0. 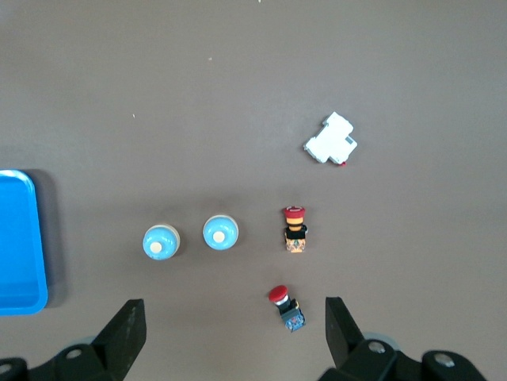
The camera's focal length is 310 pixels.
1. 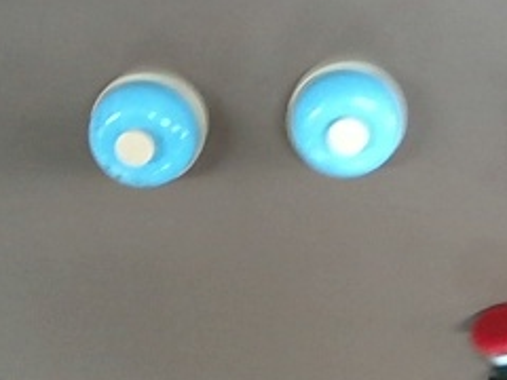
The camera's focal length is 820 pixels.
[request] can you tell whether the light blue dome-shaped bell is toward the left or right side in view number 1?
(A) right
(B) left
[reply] (A) right
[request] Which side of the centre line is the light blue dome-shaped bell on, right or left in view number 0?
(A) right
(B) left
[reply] (B) left
